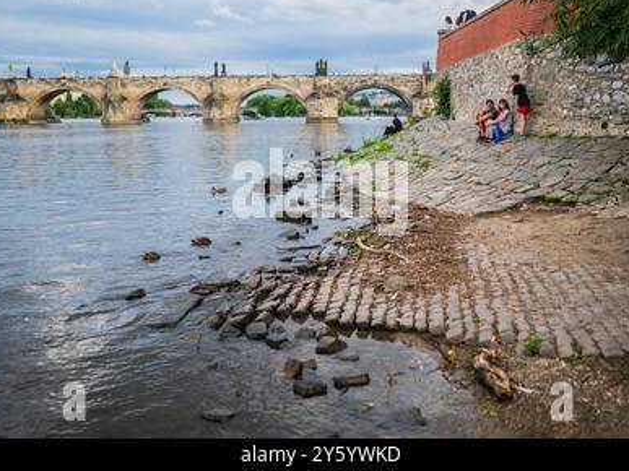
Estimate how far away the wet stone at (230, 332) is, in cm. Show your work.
Endpoints: (217, 334), (243, 332)
True span ≈ 30.7 cm
Span in the image = √((243 − 217)² + (334 − 332)²) = 26 px
Focal length ≈ 570 px
Distance = focal length × true span ÷ span in the image = 570 × 30.7 ÷ 26 = 673.0 cm
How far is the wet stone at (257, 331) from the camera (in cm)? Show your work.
Endpoints: (244, 330), (268, 330)
True span ≈ 26.9 cm
Span in the image = 268 − 244 = 24 px
Distance = focal length × true span ÷ span in the image = 570 × 26.9 ÷ 24 = 638.9 cm
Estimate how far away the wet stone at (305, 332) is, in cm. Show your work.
Endpoints: (294, 333), (316, 333)
True span ≈ 25.5 cm
Span in the image = 316 − 294 = 22 px
Distance = focal length × true span ÷ span in the image = 570 × 25.5 ÷ 22 = 660.7 cm
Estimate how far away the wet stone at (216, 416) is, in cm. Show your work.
Endpoints: (200, 415), (235, 415)
True span ≈ 29.9 cm
Span in the image = 235 − 200 = 35 px
Distance = focal length × true span ÷ span in the image = 570 × 29.9 ÷ 35 = 486.9 cm
